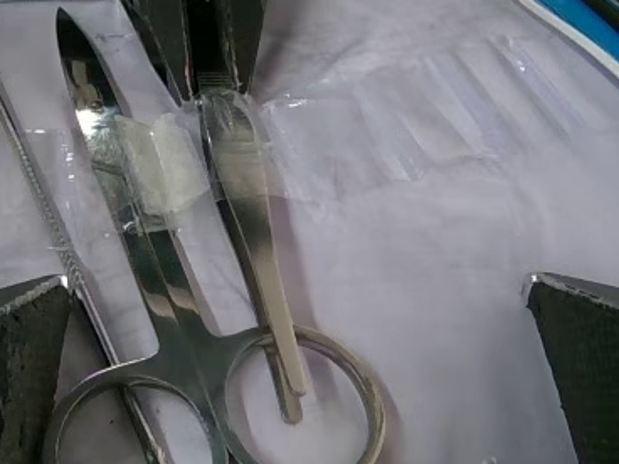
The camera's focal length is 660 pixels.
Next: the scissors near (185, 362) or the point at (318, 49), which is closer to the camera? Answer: the scissors near (185, 362)
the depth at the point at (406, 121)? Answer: approx. 0.134 m
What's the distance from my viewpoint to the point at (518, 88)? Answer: approx. 0.140 m
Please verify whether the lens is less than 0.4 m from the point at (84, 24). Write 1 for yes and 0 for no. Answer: 1
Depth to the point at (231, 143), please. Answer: approx. 0.125 m
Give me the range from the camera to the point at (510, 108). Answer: approx. 0.136 m
